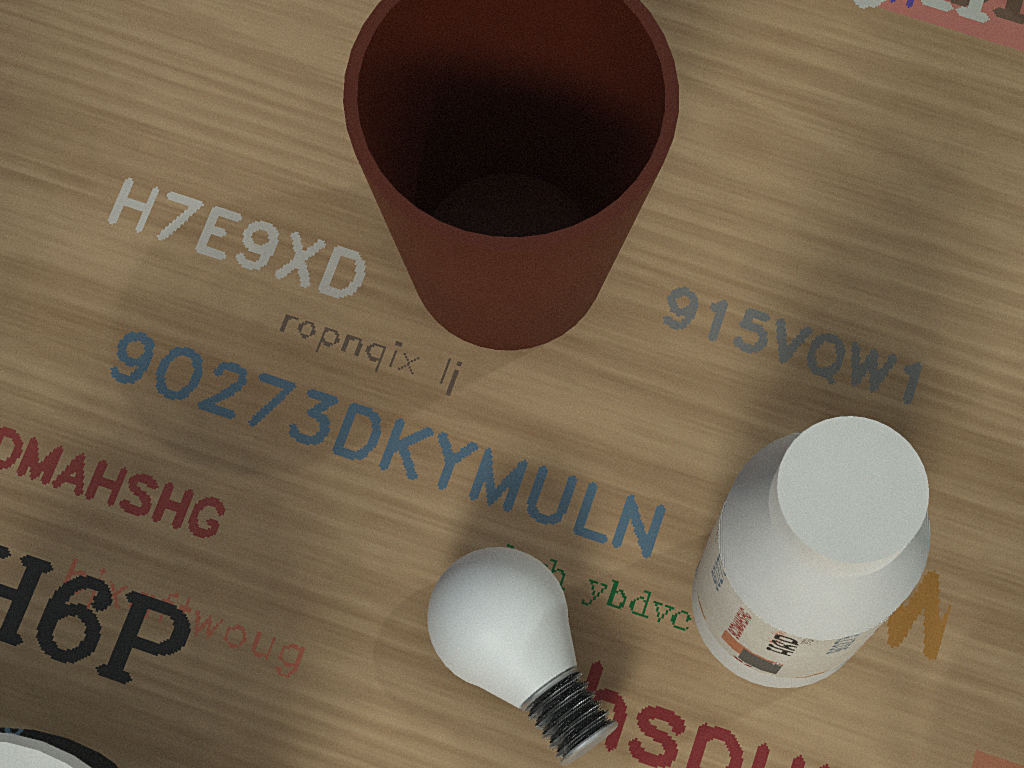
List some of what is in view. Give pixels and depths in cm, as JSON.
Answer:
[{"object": "bulb", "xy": [517, 644], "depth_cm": 47.3}, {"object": "cup", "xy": [510, 151], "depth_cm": 52.6}]

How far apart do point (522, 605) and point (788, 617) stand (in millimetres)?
70

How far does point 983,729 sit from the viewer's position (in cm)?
49.8

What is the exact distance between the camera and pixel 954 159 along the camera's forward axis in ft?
1.78

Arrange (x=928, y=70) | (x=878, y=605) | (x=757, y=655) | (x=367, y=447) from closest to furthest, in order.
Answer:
(x=878, y=605)
(x=757, y=655)
(x=367, y=447)
(x=928, y=70)

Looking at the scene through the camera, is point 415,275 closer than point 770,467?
No

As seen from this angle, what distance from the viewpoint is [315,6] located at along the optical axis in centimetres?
55.5

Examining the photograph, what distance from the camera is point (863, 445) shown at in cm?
40.8

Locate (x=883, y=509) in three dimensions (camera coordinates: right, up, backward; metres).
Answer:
(0.073, -0.025, -0.404)

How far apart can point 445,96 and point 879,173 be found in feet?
0.41

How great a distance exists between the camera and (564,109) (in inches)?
19.73

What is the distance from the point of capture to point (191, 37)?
55.2 centimetres

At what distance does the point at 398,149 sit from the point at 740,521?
12.7cm

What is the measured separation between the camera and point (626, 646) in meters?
0.50

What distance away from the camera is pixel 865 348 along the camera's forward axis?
0.53m

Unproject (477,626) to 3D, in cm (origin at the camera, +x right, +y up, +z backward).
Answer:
(-0.8, -5.6, -47.2)

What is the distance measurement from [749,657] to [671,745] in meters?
0.03
